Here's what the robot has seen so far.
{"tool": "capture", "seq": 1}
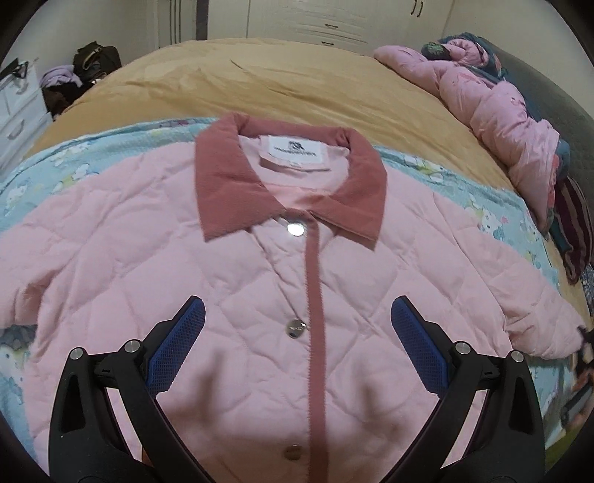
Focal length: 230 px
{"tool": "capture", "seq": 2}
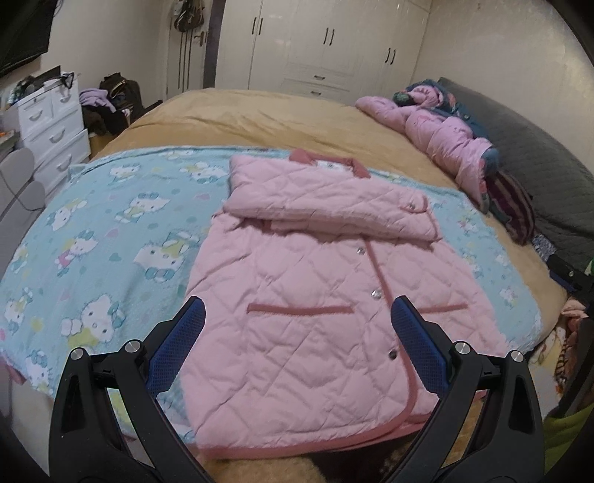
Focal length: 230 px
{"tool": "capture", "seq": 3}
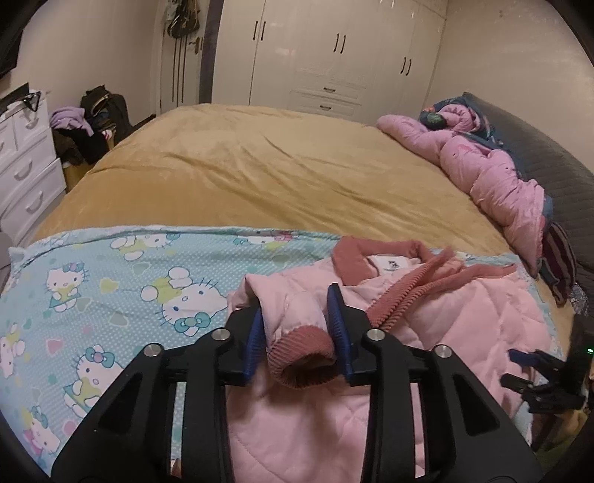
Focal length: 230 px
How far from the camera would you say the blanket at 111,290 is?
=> about 25.3 centimeters
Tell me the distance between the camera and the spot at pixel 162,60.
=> about 181.2 centimeters
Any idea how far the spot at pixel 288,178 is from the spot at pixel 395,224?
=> about 29.4 centimeters
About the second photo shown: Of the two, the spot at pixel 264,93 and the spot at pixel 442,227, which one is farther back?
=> the spot at pixel 264,93
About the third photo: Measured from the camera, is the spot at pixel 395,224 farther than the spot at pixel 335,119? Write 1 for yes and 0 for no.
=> 0
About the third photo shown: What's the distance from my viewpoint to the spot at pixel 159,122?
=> about 83.2 centimeters
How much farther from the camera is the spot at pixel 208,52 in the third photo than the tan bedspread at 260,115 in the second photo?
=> 63.9 centimeters
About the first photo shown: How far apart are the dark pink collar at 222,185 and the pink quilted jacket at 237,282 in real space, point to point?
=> about 9.6 centimeters
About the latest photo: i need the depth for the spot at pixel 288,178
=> about 58.2 centimeters
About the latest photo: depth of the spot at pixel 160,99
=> about 216.9 centimeters
